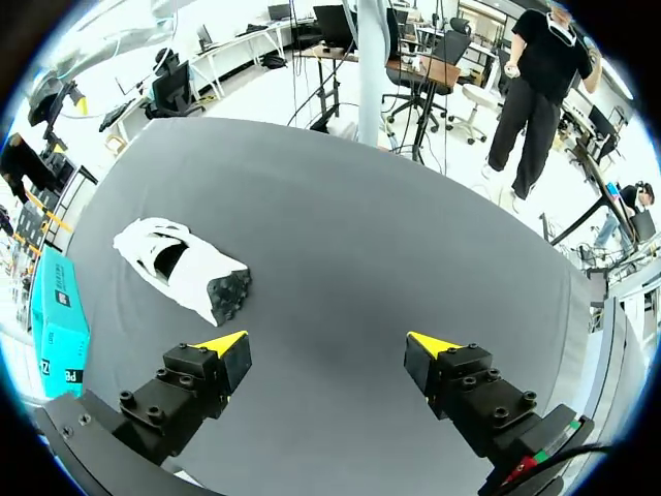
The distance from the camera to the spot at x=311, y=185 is 0.338 metres.
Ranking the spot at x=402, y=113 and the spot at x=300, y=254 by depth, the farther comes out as the spot at x=402, y=113.
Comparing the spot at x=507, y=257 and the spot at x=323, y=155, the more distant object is the spot at x=323, y=155.
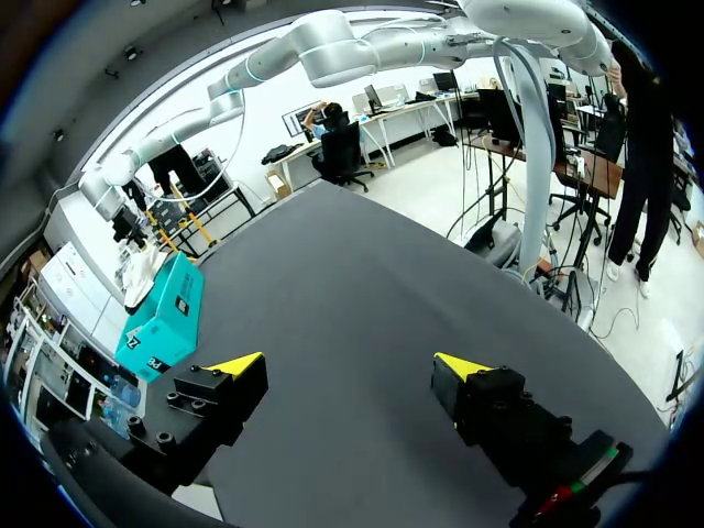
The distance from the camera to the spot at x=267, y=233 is 0.862 metres.
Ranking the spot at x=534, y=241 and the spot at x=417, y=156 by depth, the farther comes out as the spot at x=417, y=156.
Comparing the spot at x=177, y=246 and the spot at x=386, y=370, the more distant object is the spot at x=177, y=246.
